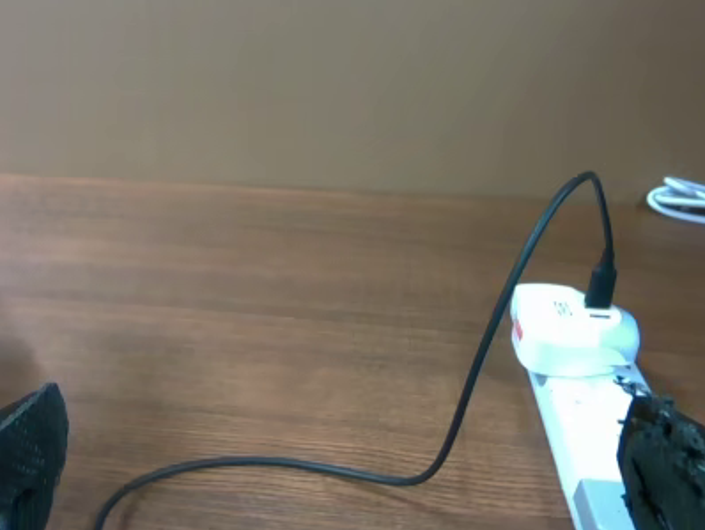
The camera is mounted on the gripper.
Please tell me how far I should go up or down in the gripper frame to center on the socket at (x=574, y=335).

0.132m down

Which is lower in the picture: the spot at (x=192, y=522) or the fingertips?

the spot at (x=192, y=522)

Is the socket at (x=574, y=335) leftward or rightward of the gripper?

right

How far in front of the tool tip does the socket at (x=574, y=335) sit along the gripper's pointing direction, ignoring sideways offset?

0.201m

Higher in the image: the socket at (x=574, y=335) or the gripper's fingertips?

the socket at (x=574, y=335)

